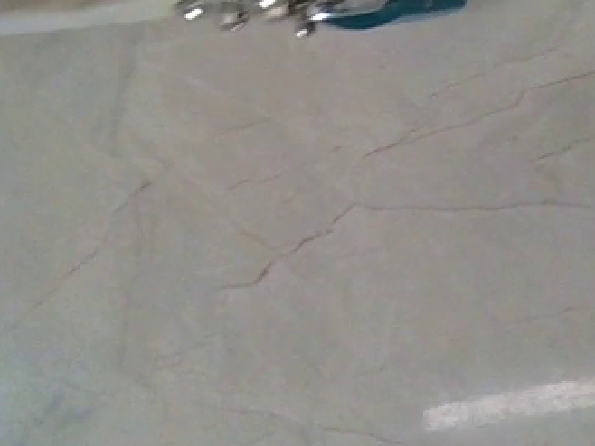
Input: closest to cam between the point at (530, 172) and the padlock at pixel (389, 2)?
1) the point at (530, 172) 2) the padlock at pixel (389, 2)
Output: 2
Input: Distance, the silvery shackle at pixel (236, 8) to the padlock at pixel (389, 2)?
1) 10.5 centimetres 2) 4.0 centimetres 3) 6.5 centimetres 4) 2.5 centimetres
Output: 2
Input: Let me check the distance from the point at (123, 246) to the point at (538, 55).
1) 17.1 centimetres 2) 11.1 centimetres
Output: 1
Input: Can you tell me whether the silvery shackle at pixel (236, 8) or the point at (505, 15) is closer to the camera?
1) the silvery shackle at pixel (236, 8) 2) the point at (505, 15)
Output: 1
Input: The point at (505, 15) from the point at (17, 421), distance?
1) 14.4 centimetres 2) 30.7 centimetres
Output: 2
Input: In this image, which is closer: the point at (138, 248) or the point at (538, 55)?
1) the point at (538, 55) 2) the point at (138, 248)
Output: 1
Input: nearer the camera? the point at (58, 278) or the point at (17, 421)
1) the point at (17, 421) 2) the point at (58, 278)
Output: 2
